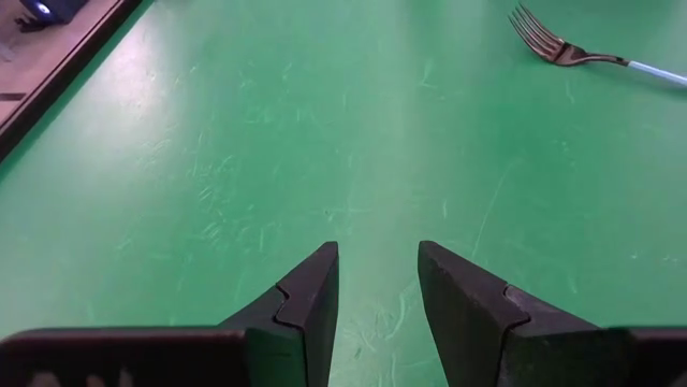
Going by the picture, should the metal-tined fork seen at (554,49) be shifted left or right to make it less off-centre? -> left
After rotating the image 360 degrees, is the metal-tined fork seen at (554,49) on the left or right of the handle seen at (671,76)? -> left
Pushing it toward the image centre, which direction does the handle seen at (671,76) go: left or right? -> left
